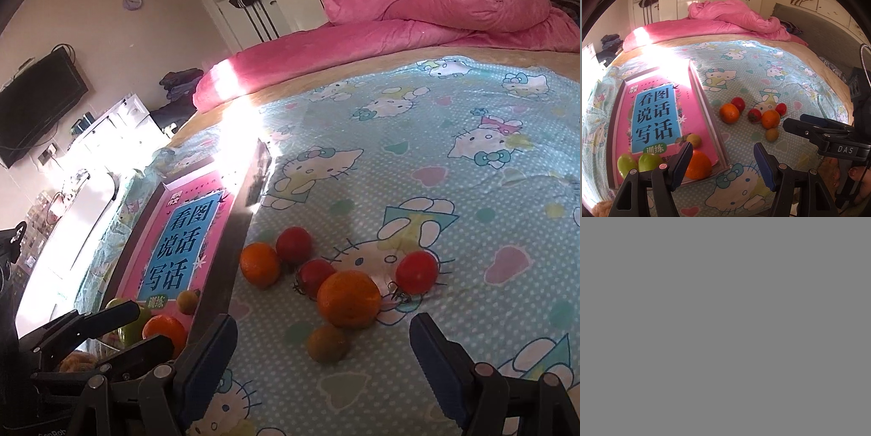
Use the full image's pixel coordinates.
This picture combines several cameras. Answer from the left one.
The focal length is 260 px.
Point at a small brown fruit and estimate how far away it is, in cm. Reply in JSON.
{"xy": [328, 343], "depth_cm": 15.8}
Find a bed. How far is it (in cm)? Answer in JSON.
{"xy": [497, 213], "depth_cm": 17.7}
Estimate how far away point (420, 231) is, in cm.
19.9
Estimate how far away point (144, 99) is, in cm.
148.1
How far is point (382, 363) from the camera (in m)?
0.150
